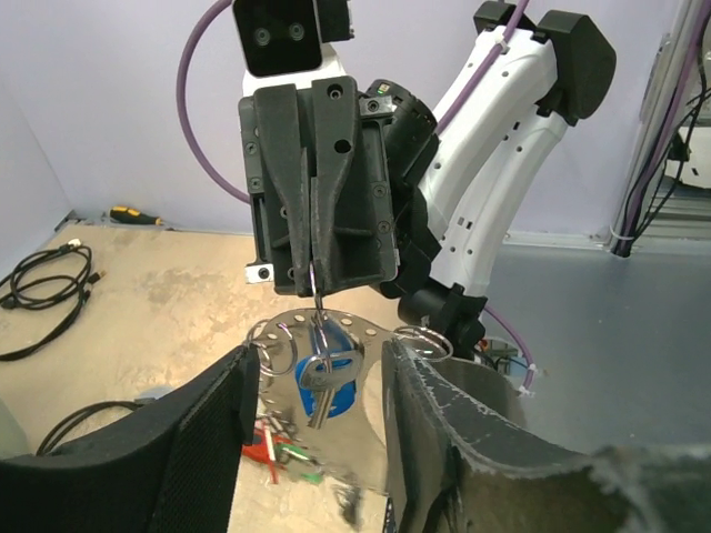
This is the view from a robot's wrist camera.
Which one is less deep in the scene, pixel (557,401) or pixel (320,174)?
pixel (320,174)
Quick one: depth of pixel (46,375)? Report lengths in inches.
25.5
What's the z-distance of pixel (353,278) from the camera? Report lengths in inches.
8.8
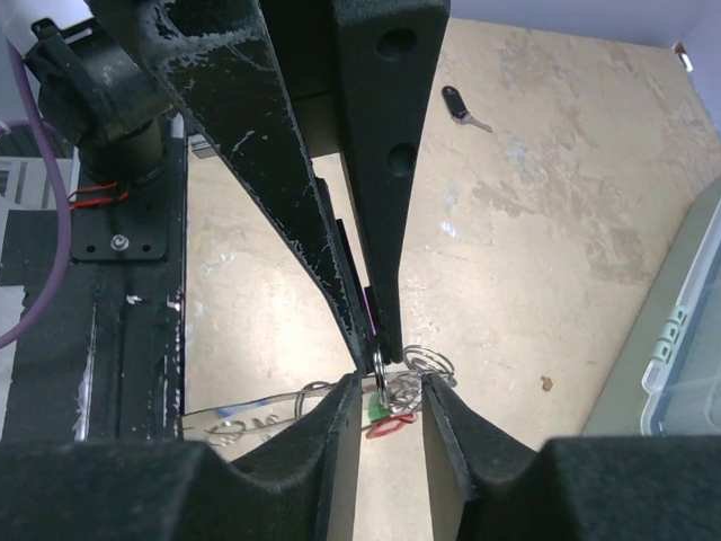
Which one is less deep in the scene, pixel (325,432) or pixel (380,321)?
pixel (325,432)
Quick one: depth of pixel (613,186)? Report lengths in inches.
22.6
What's the z-distance of pixel (558,265) from the camera? Report lengths in inches.
19.9
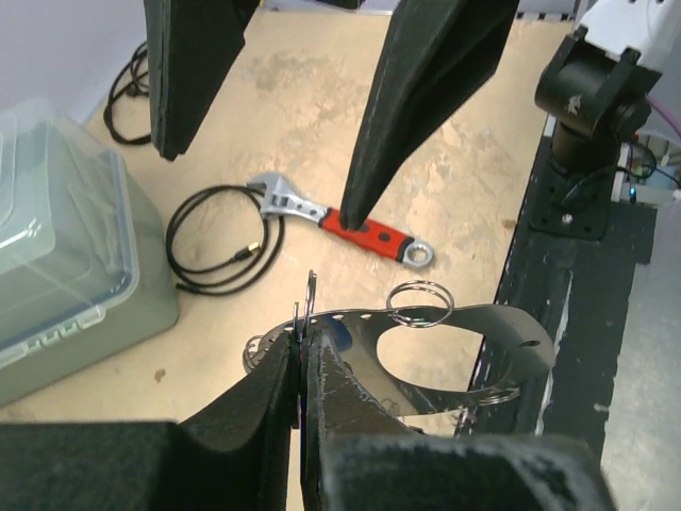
Which one is less deep in the scene, pixel (358,106) or pixel (116,42)?
pixel (358,106)
Quick one: depth of pixel (15,270)? Report lengths in inches.
14.7
What's the z-distance of pixel (111,190) from the camera? Report lengths in inches.
19.3
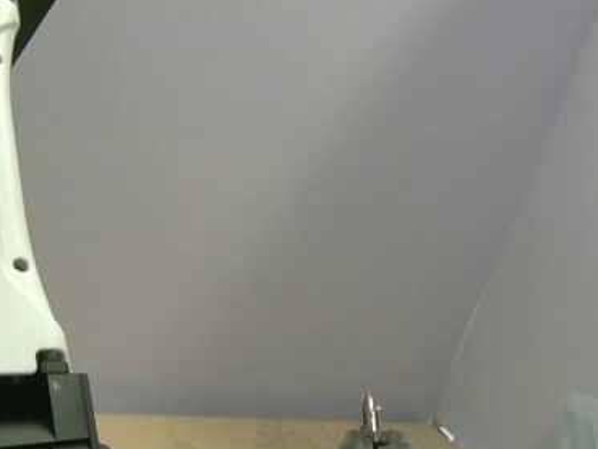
Which one is less deep in the scene, pixel (159,200) or pixel (516,324)?
pixel (159,200)
Quick one: depth of pixel (83,224)? Report lengths in inches.
30.9
What's the z-distance of pixel (307,85) from the camera? Report lengths in inches.
33.1
